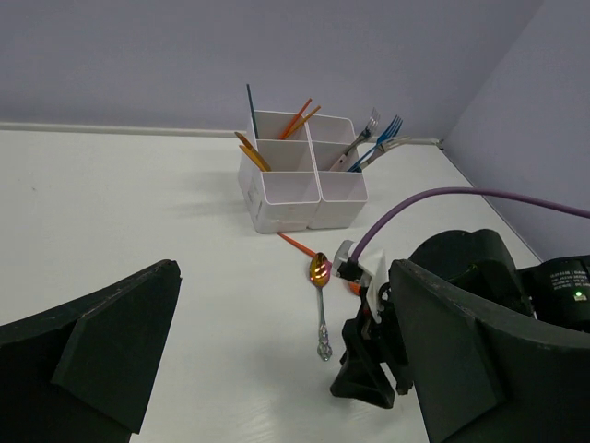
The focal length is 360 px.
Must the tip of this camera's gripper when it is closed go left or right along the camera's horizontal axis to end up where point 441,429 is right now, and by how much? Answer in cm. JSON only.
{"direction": "right", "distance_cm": 4.6}

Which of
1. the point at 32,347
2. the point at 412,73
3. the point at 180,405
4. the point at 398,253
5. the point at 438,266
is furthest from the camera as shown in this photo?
the point at 412,73

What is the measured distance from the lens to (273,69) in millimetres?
688

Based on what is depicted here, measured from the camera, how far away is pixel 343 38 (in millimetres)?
683

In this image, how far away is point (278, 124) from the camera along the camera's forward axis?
59.8 centimetres

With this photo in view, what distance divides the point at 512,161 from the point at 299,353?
2.396 feet

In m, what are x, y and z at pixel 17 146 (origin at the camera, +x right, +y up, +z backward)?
(-0.427, 0.122, -0.542)

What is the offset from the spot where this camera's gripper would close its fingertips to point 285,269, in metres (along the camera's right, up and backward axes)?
(-0.013, -0.049, -0.394)

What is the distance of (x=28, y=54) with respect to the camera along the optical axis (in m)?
0.53

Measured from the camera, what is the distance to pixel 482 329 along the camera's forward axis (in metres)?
0.08

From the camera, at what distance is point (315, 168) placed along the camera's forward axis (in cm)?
57.8

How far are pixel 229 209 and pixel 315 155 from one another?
0.17 metres

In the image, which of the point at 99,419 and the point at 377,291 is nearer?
the point at 99,419

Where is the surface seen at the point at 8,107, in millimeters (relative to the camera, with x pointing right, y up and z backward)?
(-467, 192, -577)

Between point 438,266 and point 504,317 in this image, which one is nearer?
point 504,317

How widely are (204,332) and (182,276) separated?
0.09 metres

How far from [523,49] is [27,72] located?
0.99 metres

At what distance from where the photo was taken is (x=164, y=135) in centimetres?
68.7

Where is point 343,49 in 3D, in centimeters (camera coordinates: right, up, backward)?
(9.0, 34.6, -70.1)

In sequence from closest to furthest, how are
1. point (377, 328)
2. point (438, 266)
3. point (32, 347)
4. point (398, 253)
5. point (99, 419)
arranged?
point (32, 347) → point (99, 419) → point (438, 266) → point (377, 328) → point (398, 253)

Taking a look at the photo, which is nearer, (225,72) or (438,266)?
(438,266)

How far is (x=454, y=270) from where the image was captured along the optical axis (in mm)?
271

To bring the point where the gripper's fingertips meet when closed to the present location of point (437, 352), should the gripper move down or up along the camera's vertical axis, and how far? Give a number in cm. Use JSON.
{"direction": "down", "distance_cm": 1.9}

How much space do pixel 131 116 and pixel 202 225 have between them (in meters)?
0.28

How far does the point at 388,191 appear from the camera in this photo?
2.519ft

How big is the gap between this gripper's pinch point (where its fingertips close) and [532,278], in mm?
263

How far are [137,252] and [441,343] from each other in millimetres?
465
